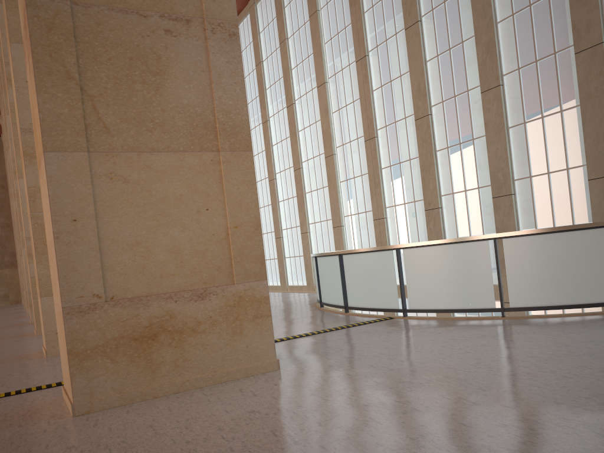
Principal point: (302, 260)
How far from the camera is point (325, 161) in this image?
25981mm

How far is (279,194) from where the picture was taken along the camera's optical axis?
31.1 metres

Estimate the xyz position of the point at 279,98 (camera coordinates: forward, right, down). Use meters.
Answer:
(29.81, -1.30, -9.25)

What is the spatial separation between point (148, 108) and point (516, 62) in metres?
13.0

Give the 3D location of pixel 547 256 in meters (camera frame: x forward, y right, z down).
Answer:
(10.41, 4.89, -0.08)

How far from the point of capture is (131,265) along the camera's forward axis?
7.39m

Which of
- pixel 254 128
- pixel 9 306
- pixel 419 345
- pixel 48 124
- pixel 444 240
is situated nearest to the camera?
pixel 48 124

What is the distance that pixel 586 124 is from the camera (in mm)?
14333

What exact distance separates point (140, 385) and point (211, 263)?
2.03m

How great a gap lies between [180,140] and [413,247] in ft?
20.8

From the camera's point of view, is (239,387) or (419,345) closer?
(239,387)

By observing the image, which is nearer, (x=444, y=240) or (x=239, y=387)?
(x=239, y=387)

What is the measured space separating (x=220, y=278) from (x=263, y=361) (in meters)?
1.50

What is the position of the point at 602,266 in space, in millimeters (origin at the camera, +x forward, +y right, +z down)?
(10081, 5804, 119)

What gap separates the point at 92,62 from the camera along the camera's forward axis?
23.8ft

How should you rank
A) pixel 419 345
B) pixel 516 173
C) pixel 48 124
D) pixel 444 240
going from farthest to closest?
pixel 516 173, pixel 444 240, pixel 419 345, pixel 48 124

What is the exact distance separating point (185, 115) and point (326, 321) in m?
7.13

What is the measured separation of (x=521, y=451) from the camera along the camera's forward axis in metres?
4.25

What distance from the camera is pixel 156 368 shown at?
7.46 metres

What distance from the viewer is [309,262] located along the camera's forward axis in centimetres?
2842

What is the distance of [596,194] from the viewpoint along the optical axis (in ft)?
46.9

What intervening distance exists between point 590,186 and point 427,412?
38.5ft

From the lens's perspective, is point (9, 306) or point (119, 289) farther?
point (9, 306)
